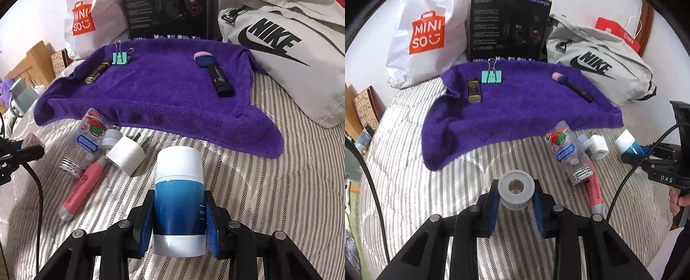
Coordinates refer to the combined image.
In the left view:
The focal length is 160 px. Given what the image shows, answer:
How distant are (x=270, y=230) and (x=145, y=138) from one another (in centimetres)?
16.5

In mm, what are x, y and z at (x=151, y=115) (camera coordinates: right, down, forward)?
(-22, -26, 161)

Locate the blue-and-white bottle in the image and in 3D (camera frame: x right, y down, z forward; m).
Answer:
[179, 205], at (0.004, 0.039, 0.087)

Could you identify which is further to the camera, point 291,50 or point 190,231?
point 291,50

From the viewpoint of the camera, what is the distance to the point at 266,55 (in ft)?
0.628

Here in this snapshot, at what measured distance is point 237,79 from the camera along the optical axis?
198 millimetres

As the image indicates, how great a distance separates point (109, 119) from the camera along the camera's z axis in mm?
189

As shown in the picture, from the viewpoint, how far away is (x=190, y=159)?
0.104m

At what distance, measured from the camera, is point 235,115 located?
0.457ft

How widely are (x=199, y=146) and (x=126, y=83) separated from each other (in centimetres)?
16.7

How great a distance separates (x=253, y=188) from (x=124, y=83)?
243mm

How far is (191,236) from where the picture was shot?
7.8 cm

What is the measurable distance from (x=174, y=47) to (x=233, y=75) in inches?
5.45

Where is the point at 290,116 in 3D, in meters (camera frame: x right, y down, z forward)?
(0.169, -0.039, 0.177)

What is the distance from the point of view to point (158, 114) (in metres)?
0.155

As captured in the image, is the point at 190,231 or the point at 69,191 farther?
the point at 69,191

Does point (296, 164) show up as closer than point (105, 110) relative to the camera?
Yes

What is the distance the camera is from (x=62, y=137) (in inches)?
8.06
